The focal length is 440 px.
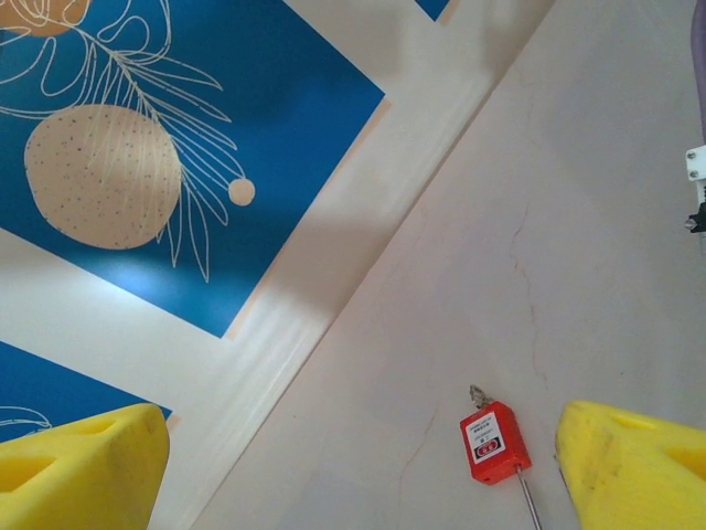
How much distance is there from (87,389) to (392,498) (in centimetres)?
42.9

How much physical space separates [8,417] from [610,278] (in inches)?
27.23

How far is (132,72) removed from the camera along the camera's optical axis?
0.51 m

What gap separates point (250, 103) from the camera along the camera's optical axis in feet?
1.82

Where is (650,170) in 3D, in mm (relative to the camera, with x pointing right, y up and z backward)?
(241, 76, -349)

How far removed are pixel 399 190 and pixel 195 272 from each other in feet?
1.02

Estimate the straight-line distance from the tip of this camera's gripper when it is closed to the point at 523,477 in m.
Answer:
0.26

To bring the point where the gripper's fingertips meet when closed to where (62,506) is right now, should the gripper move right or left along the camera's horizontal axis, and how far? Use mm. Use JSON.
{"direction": "left", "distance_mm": 45}

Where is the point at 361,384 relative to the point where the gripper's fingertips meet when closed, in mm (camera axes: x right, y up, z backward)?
(7, -107, -417)

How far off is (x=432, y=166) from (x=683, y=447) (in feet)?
2.02

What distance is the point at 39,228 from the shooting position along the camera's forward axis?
50.8 centimetres

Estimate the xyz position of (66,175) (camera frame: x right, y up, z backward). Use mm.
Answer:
(-338, 105, -506)

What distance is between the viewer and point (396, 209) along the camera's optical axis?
0.65m

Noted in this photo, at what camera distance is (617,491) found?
0.243 ft

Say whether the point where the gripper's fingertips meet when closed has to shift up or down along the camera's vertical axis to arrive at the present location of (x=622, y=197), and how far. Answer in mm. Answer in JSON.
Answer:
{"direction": "up", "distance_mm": 91}

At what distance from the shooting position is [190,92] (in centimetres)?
53.0

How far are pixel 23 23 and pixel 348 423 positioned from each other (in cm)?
56.1

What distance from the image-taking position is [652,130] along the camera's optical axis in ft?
1.21

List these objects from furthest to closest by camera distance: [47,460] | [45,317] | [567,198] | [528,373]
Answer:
[45,317], [567,198], [528,373], [47,460]

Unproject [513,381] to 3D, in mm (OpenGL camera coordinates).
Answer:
(128, -94, -347)

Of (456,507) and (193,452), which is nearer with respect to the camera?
(456,507)

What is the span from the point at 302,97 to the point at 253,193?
0.14 meters

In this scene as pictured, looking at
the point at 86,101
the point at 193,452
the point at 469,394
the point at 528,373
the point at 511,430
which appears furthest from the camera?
the point at 193,452

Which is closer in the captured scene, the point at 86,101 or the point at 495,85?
the point at 86,101

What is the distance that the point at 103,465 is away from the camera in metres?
0.07

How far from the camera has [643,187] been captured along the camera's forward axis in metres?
0.35

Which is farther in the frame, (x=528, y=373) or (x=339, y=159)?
(x=339, y=159)
